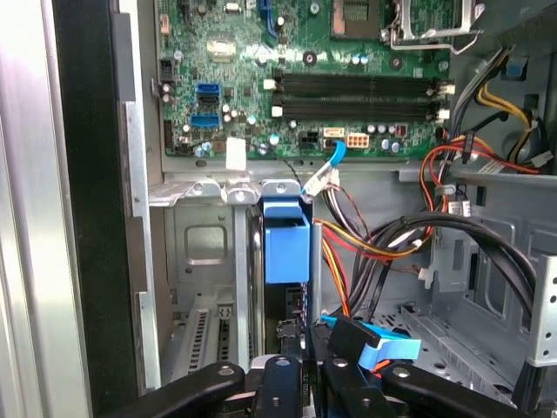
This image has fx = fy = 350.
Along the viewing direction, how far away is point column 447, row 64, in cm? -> about 29.9 cm
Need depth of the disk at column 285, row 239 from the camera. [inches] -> about 6.2 in
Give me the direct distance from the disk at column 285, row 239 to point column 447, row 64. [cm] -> about 24.8 cm
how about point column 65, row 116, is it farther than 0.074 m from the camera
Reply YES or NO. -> YES
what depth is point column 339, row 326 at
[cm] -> about 15.2 cm
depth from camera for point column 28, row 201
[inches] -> about 11.4 in
